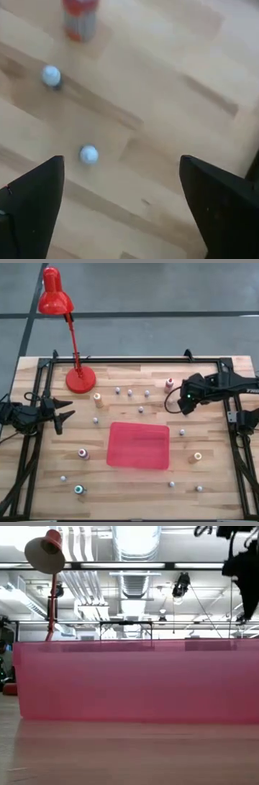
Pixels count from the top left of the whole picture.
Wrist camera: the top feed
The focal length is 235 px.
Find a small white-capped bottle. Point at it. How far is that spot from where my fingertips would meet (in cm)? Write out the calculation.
Where the fingertips would meet: at (128, 170), depth ≈ 10.9 cm
Small white-capped bottle: at (88, 154), depth ≈ 26.2 cm
Forward = object depth - fingertip depth = 26.2 - 10.9 = 15.3 cm
Right of the fingertips ≈ -3.1 cm
Down from the fingertips ≈ 0.8 cm
Straight-line distance = √(forward² + right² + down²) = √(15.3² + (-3.1)² + 0.8²) = 15.6 cm
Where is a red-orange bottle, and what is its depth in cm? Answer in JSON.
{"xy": [81, 20], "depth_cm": 22.3}
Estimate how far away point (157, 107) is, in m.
0.28
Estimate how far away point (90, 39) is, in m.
0.27
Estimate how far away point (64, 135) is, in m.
0.27
